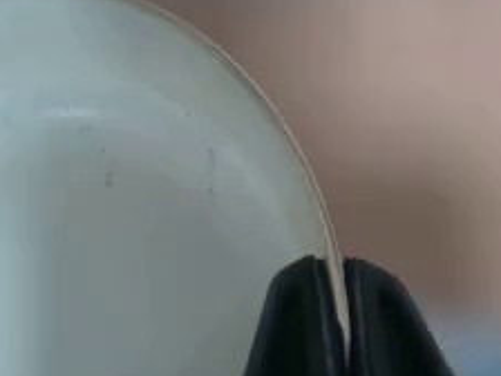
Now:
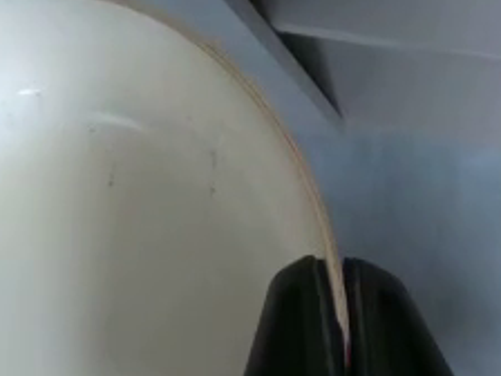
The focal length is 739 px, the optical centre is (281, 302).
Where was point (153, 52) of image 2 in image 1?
moved
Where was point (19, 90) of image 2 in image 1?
moved
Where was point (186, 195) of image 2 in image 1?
moved
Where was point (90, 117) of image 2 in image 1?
moved
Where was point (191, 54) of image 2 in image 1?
moved
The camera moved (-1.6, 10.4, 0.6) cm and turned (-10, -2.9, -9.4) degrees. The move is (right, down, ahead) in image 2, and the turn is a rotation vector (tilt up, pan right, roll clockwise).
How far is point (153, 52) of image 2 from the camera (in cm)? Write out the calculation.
In image 1: it moved, so can't triangulate
Depth: about 15.7 cm
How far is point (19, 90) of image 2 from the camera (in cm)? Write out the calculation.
In image 1: it moved, so can't triangulate
Depth: about 17.4 cm
